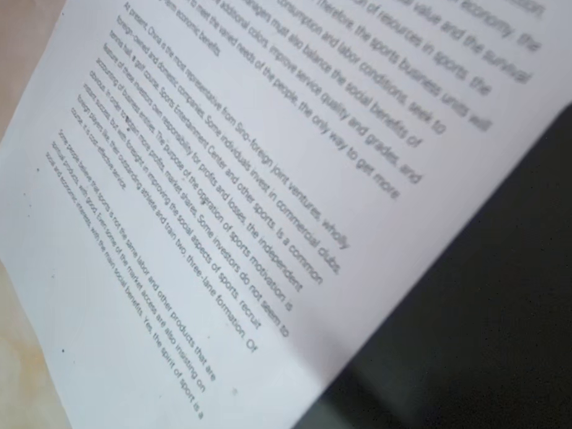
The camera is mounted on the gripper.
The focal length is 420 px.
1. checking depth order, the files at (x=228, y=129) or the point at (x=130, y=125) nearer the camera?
the files at (x=228, y=129)
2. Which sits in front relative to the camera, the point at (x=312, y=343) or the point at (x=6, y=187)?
the point at (x=312, y=343)
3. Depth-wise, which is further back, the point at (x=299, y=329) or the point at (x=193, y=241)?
the point at (x=193, y=241)
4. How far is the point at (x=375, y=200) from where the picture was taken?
around 4.8 inches
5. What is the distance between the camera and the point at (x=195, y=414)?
around 5.5 inches
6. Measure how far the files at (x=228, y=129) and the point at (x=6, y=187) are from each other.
around 5.8 inches
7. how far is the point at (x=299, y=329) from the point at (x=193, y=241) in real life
around 2.0 inches
